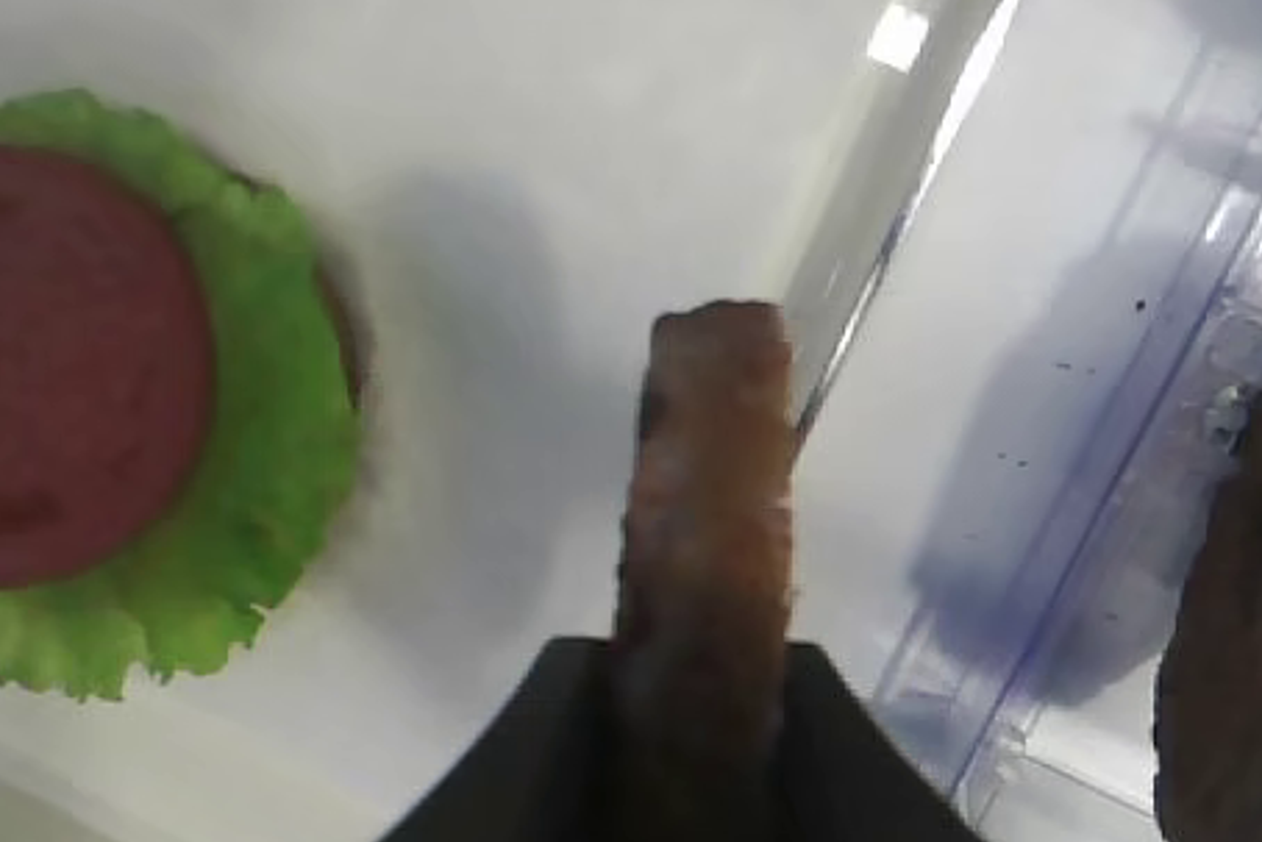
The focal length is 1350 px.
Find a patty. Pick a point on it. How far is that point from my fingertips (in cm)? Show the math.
Where the fingertips would meet: at (697, 711), depth ≈ 12.2 cm
Patty: at (6, 309), depth ≈ 25.2 cm
Forward = object depth − fingertip depth = 25.2 − 12.2 = 13.0 cm
Right of the fingertips ≈ -12.8 cm
Down from the fingertips ≈ -4.8 cm
Total distance = √(forward² + right² + down²) = √(13.0² + (-12.8)² + (-4.8)²) = 18.9 cm
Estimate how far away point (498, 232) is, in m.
0.263
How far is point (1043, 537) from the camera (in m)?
0.257
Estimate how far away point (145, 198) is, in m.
0.251
